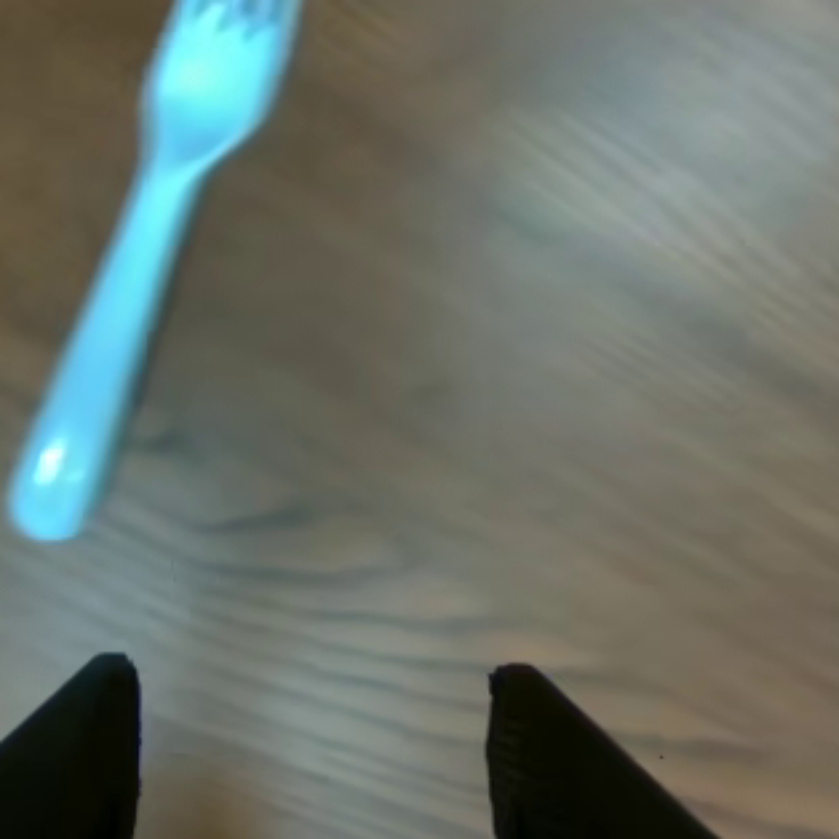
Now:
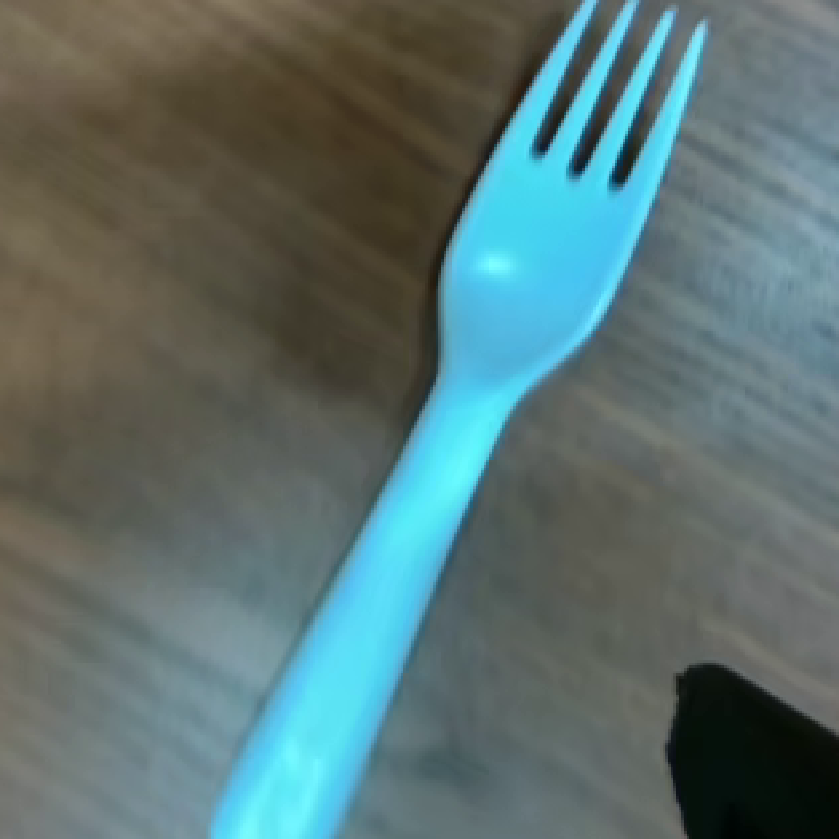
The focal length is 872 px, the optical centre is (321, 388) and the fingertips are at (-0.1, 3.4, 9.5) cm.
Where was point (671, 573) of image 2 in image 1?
[311, 297]
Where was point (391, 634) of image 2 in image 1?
[125, 337]
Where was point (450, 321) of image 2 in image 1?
[154, 124]
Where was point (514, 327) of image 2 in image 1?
[198, 124]
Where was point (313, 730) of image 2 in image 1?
[75, 414]
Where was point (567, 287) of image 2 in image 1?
[233, 96]
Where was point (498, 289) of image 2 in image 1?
[185, 101]
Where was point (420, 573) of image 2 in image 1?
[143, 298]
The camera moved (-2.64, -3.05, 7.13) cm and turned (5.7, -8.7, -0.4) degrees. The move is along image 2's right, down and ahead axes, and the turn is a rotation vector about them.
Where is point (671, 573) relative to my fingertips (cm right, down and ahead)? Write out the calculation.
In image 1: (311, 297)
Lens distortion: small
Corrected for the turn = (311, 297) rotated by (-5.7, 8.7, 0.4) degrees = (444, 384)
Shift in x = 444 − 671 = -227 px
Pixels from centre = 444 − 321 = 123 px
Depth = (focal length × move right − pixels from centre × move ahead) ÷ shift = (872 × (-2.64) − 123 × 7.13) ÷ (-227) = (-2302.08 − 876.99) ÷ (-227) = -3179.07 ÷ (-227) = 14.0 cm
Right of the camera = (x − centre x) × depth ÷ focal length = (671 − 321) × 14.0 ÷ 872 = 5.6 cm
Down from the camera = (y − centre y) × depth ÷ focal length = (573 − 388) × 14.0 ÷ 872 = 3.0 cm
Offset = (right, down, depth) − fingertips = (5.6, 3.0, 14.0) − (-0.1, 3.4, 9.5) = (5.7, -0.4, 4.5) cm
Would the fingertips close on that exact spot? no
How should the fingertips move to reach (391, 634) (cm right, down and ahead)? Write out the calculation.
In image 1: (125, 337)
Lens distortion: small
Corrected for the turn = (125, 337) rotated by (-5.7, 8.7, 0.4) degrees = (261, 423)
Shift in y = 423 − 634 = -211 px
Pixels from centre = 423 − 388 = 35 px
Depth = (focal length × move down − pixels from centre × move ahead) ÷ shift = (872 × (-3.05) − 35 × 7.13) ÷ (-211) = (-2659.6 − 249.55) ÷ (-211) = -2909.15 ÷ (-211) = 13.8 cm
Right of the camera = (x − centre x) × depth ÷ focal length = (391 − 321) × 13.8 ÷ 872 = 1.1 cm
Down from the camera = (y − centre y) × depth ÷ focal length = (634 − 388) × 13.8 ÷ 872 = 3.9 cm
Offset = (right, down, depth) − fingertips = (1.1, 3.9, 13.8) − (-0.1, 3.4, 9.5) = (1.2, 0.5, 4.3) cm
Would the fingertips close on that exact spot? no
